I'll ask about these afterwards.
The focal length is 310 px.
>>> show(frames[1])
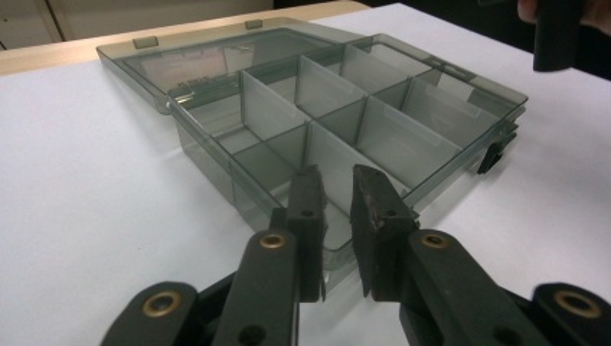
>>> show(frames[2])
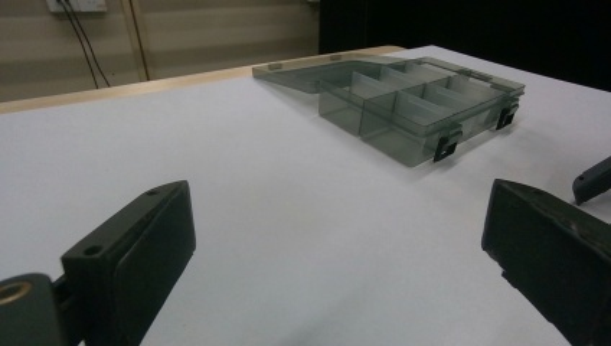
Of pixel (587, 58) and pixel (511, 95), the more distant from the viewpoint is pixel (587, 58).
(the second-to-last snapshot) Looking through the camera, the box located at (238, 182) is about 14 cm away.
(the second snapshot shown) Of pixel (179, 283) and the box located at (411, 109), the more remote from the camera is the box located at (411, 109).
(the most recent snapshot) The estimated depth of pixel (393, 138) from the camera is 27 cm.
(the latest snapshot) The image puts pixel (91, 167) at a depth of 24 cm.
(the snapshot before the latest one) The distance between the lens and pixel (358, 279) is 15 cm.
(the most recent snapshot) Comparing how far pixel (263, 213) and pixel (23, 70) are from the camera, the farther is pixel (23, 70).
